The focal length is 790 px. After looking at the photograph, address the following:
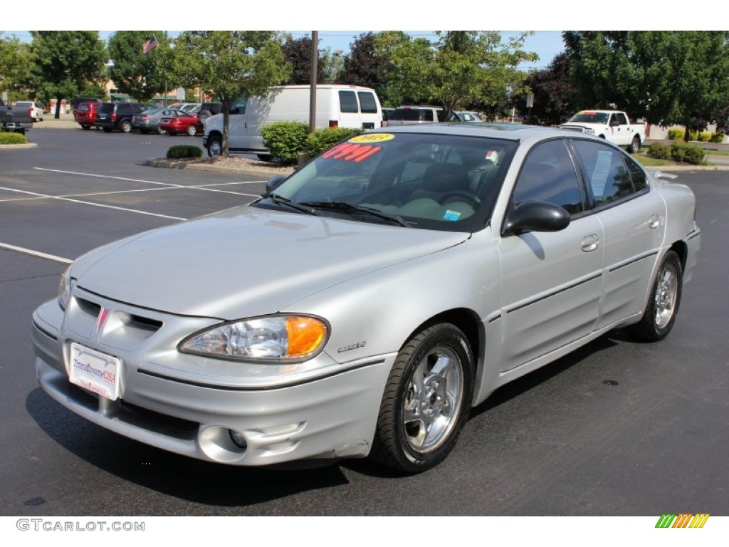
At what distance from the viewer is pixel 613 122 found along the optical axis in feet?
101

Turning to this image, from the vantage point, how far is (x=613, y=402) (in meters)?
4.75

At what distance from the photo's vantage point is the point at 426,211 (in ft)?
14.0

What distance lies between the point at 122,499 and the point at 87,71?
62206 mm

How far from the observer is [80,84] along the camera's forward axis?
60.8 m

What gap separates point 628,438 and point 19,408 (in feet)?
10.8

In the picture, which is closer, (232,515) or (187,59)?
(232,515)

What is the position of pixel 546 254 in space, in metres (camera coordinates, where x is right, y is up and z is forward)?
(1.00, 0.10, 4.33)

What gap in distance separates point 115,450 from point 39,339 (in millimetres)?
656

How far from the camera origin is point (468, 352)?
3.81 m

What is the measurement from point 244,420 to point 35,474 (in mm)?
1231

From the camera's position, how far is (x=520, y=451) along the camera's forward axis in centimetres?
398

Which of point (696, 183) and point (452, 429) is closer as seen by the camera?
point (452, 429)

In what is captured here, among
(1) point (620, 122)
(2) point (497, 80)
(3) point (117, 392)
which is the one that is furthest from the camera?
(1) point (620, 122)

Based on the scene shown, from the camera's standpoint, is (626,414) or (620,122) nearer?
(626,414)

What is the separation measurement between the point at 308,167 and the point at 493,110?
44950 millimetres

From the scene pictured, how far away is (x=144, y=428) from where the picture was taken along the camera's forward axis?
3234 millimetres

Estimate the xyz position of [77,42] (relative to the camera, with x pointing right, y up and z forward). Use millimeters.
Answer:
(-20902, 16851, 57656)

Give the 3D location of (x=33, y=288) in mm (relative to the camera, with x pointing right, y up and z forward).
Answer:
(-2946, -130, 7027)

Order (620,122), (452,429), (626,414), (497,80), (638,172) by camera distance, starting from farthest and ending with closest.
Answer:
(620,122), (497,80), (638,172), (626,414), (452,429)

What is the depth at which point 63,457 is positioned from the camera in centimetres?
377

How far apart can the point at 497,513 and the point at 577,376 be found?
2.08 m

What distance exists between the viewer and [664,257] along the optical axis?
5.79 meters
